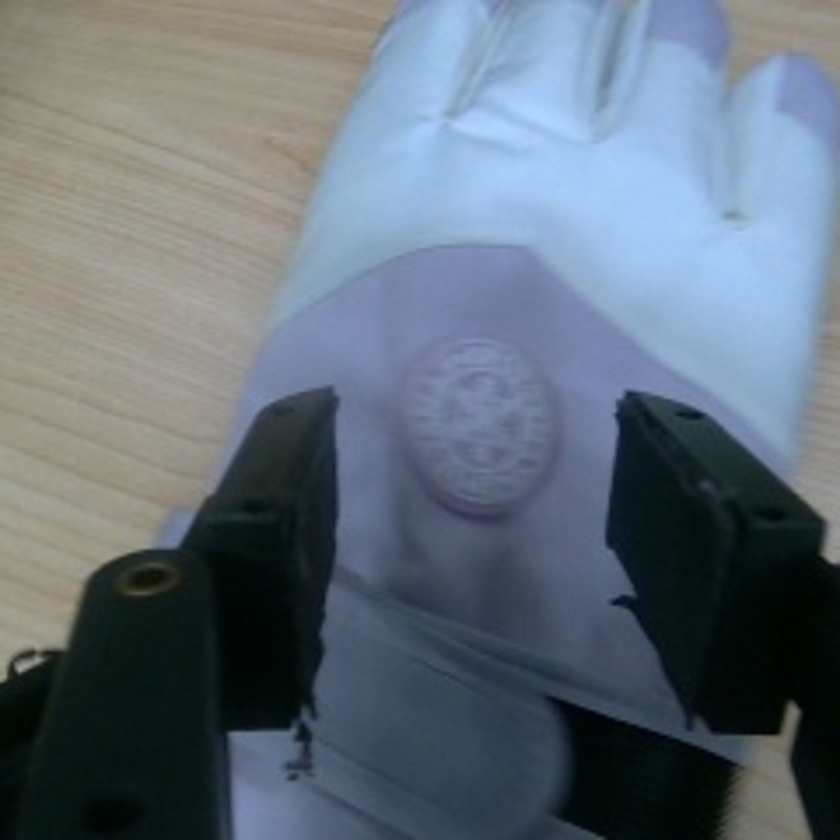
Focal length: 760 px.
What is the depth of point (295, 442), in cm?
8.8
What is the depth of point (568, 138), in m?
0.144
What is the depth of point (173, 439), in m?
0.202
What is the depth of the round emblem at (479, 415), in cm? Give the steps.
Actual span ≈ 2.8 cm
Edges: (479, 341), (479, 512)
Apparent span = 512 - 341 = 171 px
Depth = focal length · actual span / apparent span = 760 · 2.8 / 171 = 12.4 cm
